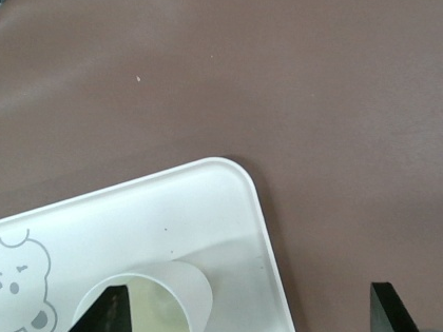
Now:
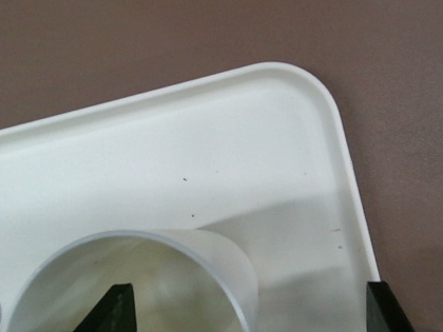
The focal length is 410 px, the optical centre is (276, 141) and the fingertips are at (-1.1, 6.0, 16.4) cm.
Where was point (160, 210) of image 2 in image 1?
[151, 249]
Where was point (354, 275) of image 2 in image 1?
[270, 285]
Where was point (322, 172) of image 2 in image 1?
[248, 222]
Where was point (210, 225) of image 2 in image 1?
[181, 257]
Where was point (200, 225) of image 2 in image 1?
[176, 257]
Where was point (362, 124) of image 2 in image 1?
[272, 190]
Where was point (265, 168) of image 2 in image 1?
[213, 220]
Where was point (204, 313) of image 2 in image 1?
[180, 310]
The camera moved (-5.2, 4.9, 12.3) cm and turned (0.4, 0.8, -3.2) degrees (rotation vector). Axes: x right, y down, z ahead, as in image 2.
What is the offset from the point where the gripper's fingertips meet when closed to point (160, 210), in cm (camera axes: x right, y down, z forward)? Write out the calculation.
In image 1: (151, 249)
Lens distortion: small
Corrected for the turn = (151, 249) rotated by (-0.4, -0.8, 3.2) degrees = (139, 245)
Disparity in y = 245 - 210 = 35 px
Pixels from centre = 245 - 141 = 104 px
Depth = (focal length × move down - pixels from centre × move ahead) / disparity = (410 × 4.9 - 104 × 12.3) / 35 = (2009 - 1279.2) / 35 = 729.8 / 35 = 20.9 cm
Right of the camera = (x - centre x) × depth / focal length = (160 - 276) × 20.9 / 410 = -5.9 cm
Down from the camera = (y - centre y) × depth / focal length = (210 - 141) × 20.9 / 410 = 3.5 cm
Offset = (right, down, depth) - fingertips = (-5.9, 3.5, 20.9) - (-1.1, 6.0, 16.4) = (-4.8, -2.5, 4.5) cm
Would closing now pinch that exact spot? no
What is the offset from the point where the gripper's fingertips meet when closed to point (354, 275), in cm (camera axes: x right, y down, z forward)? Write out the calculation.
In image 1: (270, 285)
Lens distortion: small
Corrected for the turn = (270, 285) rotated by (-0.4, -0.8, 3.2) degrees = (256, 288)
Disparity in x = 256 - 354 = -98 px
Pixels from centre = 256 - 276 = -20 px
Depth = (focal length × move right - pixels from centre × move ahead) / disparity = (410 × (-5.2) - (-20) × 12.3) / (-98) = (-2132 - (-246)) / (-98) = -1886 / (-98) = 19.2 cm
Right of the camera = (x - centre x) × depth / focal length = (354 - 276) × 19.2 / 410 = 3.7 cm
Down from the camera = (y - centre y) × depth / focal length = (275 - 141) × 19.2 / 410 = 6.3 cm
Offset = (right, down, depth) - fingertips = (3.7, 6.3, 19.2) - (-1.1, 6.0, 16.4) = (4.8, 0.3, 2.8) cm
Would closing now pinch that exact spot? no
